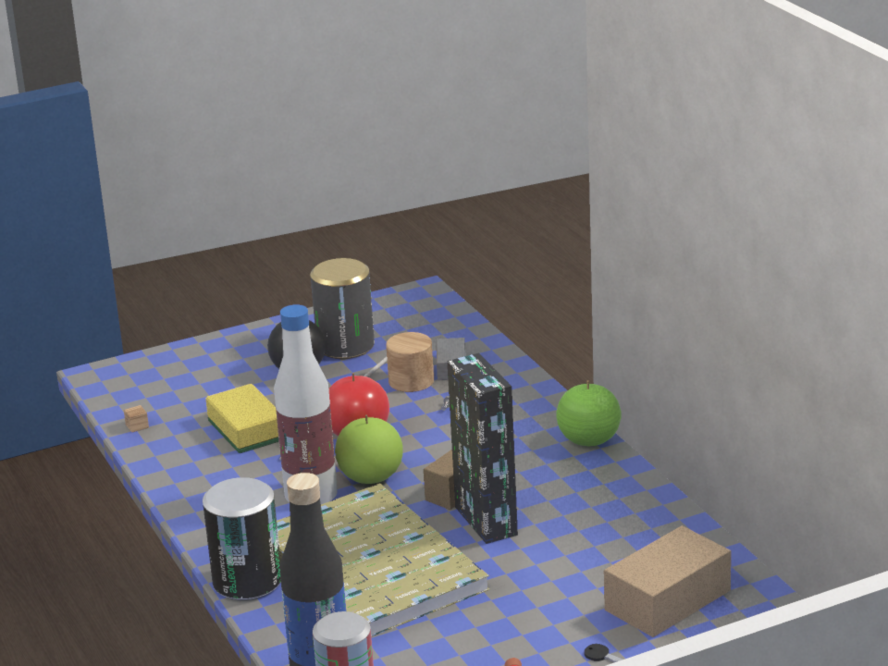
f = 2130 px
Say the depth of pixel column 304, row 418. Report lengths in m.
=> 2.34
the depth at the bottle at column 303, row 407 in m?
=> 2.33
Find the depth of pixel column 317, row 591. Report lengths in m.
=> 2.02
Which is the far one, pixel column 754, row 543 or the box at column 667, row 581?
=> pixel column 754, row 543
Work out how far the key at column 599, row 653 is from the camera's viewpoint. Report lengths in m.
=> 2.11
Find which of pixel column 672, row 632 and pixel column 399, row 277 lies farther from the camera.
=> pixel column 399, row 277
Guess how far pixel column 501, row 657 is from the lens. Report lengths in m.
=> 2.12
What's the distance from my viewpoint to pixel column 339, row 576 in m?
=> 2.03
